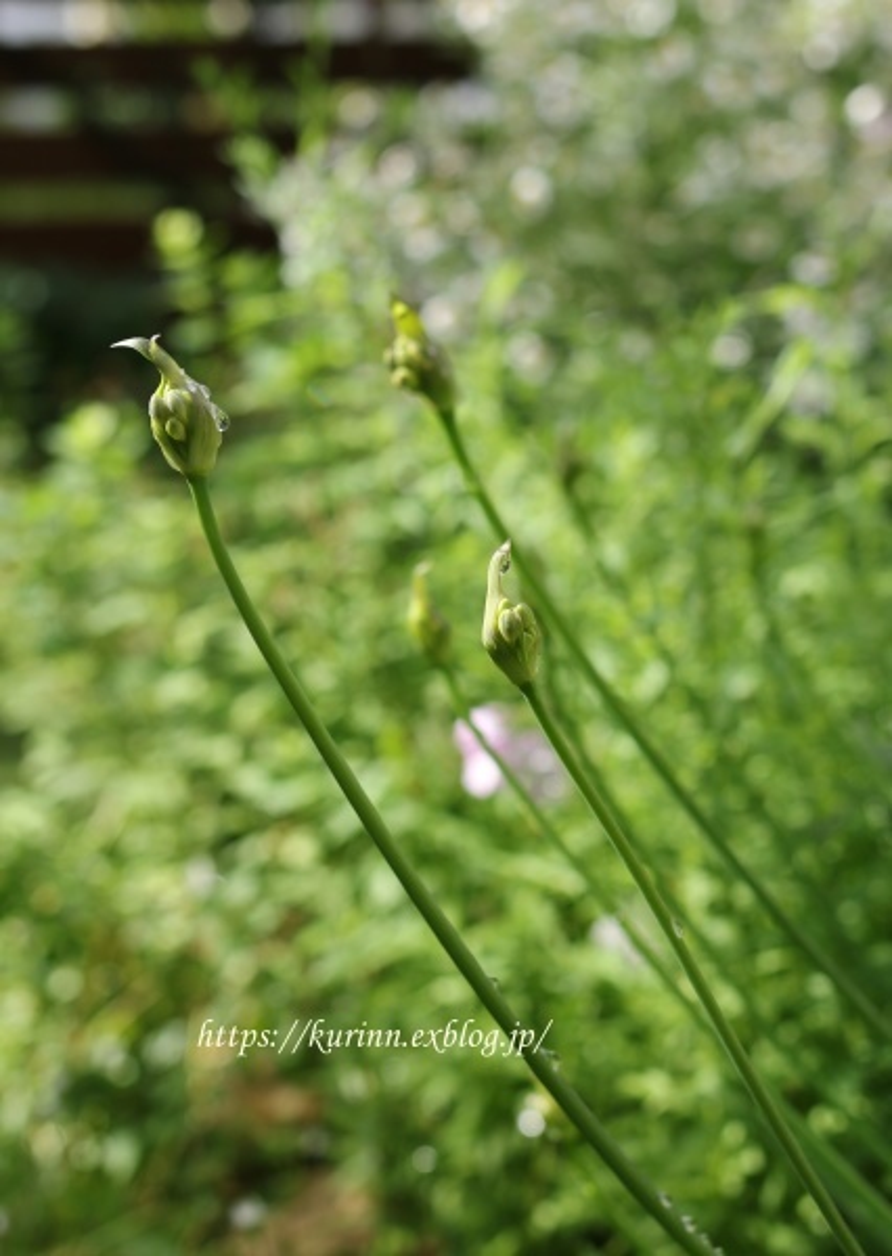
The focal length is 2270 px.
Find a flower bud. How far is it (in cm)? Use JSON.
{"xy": [509, 626], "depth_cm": 38.7}
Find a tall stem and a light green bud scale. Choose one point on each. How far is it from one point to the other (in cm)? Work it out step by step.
Tall stem: at (428, 899), depth ≈ 37.3 cm
Light green bud scale: at (181, 413), depth ≈ 38.6 cm
Gap in the image plane ≈ 9.2 cm
Depth gap = 38.6 - 37.3 = 1.3 cm
Straight-line distance = √(gap in the image plane² + depth gap²) = √(9.2² + 1.3²) = 9.3 cm
